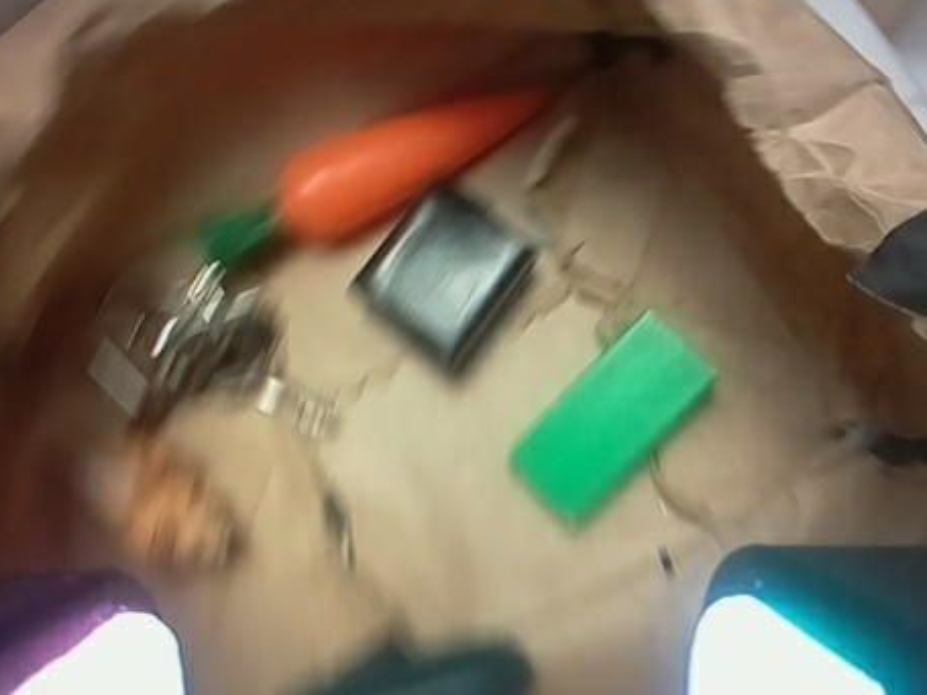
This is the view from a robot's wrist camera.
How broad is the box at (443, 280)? 5 centimetres
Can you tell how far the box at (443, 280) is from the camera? 22 centimetres
